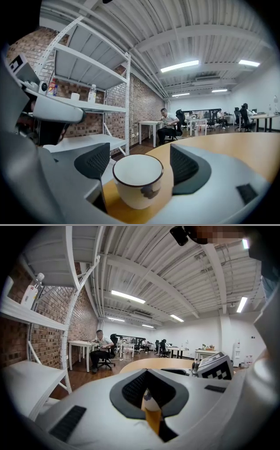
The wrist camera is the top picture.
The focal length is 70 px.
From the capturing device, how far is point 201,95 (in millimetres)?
3374

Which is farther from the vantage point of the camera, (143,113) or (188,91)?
(188,91)

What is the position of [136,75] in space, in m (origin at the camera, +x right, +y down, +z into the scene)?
(-0.130, -1.228, 2.093)

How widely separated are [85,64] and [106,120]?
985 mm

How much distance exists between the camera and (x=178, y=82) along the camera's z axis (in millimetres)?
3212

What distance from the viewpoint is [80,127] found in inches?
32.46

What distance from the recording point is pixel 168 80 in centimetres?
315.8

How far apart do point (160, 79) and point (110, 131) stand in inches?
126.72

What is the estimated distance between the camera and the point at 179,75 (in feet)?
7.363

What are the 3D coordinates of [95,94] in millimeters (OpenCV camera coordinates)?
(-405, -156, 536)

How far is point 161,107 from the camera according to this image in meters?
4.381

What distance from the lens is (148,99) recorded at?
2817 millimetres

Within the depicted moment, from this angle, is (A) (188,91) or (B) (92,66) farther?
(A) (188,91)

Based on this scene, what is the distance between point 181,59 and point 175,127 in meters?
2.278

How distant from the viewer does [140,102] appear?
224.2cm

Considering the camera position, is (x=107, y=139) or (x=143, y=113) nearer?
(x=107, y=139)

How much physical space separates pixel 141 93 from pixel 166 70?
111.6 centimetres

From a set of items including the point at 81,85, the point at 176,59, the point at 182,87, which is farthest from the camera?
the point at 182,87

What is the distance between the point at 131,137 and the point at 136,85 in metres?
1.618

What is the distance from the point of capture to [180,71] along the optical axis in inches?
86.50

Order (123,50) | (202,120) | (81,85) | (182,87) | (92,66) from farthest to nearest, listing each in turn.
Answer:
(182,87)
(202,120)
(123,50)
(81,85)
(92,66)

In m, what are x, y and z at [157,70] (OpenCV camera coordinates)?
(0.724, -1.713, 2.470)

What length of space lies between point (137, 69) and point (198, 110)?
4382 millimetres
